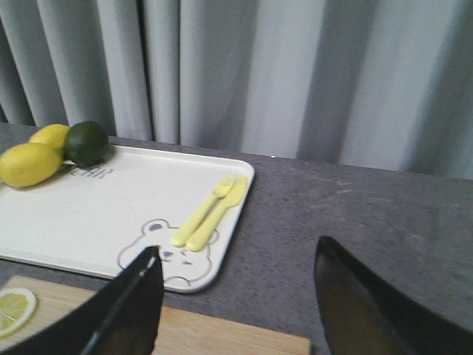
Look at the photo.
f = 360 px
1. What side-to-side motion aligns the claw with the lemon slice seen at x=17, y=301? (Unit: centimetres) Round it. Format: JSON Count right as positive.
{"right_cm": -22}
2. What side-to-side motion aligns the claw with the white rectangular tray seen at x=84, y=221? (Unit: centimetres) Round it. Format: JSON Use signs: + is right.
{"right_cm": -21}
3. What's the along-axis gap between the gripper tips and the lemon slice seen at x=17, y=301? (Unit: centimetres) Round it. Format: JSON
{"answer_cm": 20}
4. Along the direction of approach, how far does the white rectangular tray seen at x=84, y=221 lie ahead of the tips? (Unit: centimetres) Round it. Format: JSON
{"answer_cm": 34}
